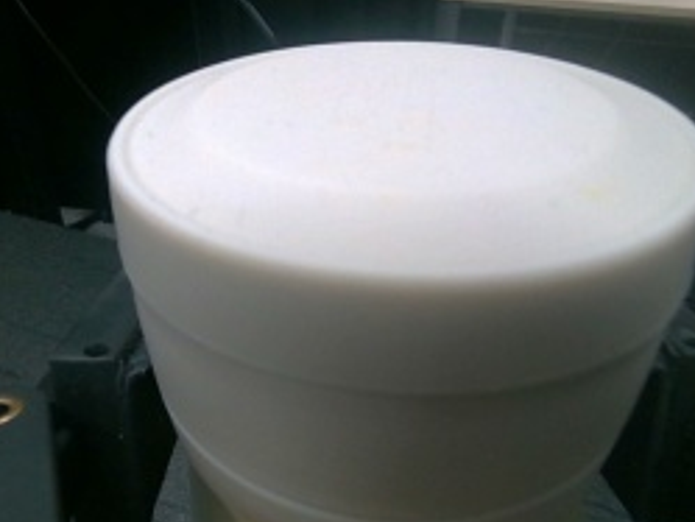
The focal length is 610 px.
How far off is the surface at column 601, row 420 from whoever took this picture (millimetres)?
=> 61
What's the length of the vector from the surface at column 18, row 154 to the white lid at column 406, row 255 (millimetres)?
=> 1403
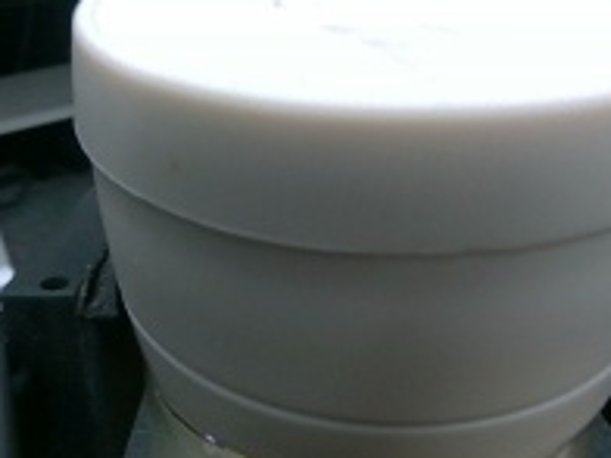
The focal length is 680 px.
How far off is the white-lidded jar at column 403, row 232 from whoever took this picture (millimetres)?
=> 53
What's the length of the vector from the surface at column 104, row 319 to the white-lidded jar at column 403, row 232 (millimetres)?
=> 42
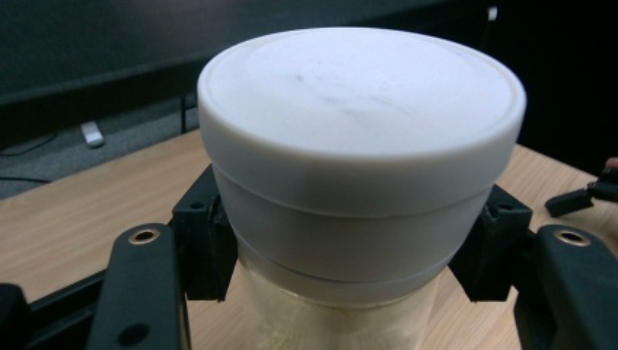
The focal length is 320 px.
How far off is the surface at column 88, row 219 from whoever took this picture (millimetres)?
=> 304
What's the length of the vector from the jar at column 360, row 146 to the surface at column 229, row 104 (millimetres)?
=> 27
